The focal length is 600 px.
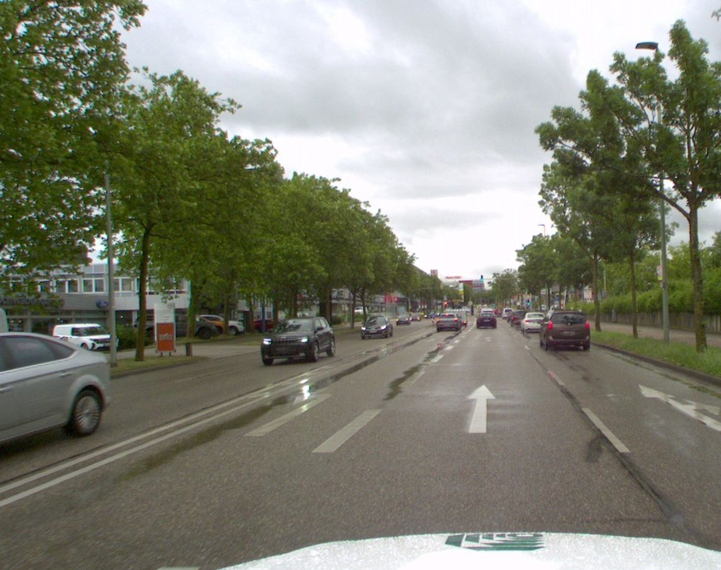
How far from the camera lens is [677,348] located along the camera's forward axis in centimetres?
1579

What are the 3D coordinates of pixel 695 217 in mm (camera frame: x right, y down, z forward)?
(8990, -1825, 14582)

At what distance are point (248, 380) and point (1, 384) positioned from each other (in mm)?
7985

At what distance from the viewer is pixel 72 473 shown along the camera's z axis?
668cm

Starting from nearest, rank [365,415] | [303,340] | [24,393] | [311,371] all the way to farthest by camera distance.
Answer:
[24,393], [365,415], [311,371], [303,340]

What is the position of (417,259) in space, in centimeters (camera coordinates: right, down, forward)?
(662, -271, 6534)

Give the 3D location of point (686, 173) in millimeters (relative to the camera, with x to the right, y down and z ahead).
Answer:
(8528, -2917, 14293)

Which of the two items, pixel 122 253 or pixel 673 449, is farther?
pixel 122 253

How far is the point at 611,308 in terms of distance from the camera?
170 ft

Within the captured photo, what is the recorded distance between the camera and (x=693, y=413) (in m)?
7.95

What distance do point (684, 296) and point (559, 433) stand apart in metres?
28.8

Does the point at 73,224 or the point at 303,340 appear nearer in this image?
the point at 303,340

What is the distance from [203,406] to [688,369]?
35.1ft

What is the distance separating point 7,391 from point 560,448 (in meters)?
6.27

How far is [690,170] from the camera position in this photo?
1467 cm

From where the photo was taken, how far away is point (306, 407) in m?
10.2

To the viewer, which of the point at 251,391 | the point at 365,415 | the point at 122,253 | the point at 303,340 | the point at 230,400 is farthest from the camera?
the point at 122,253

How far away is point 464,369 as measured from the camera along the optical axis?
15582 mm

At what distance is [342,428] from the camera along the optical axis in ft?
26.9

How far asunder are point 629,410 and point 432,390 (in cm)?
417

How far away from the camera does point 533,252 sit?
4759 centimetres

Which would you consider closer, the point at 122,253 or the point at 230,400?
the point at 230,400

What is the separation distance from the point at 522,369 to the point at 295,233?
1164 inches
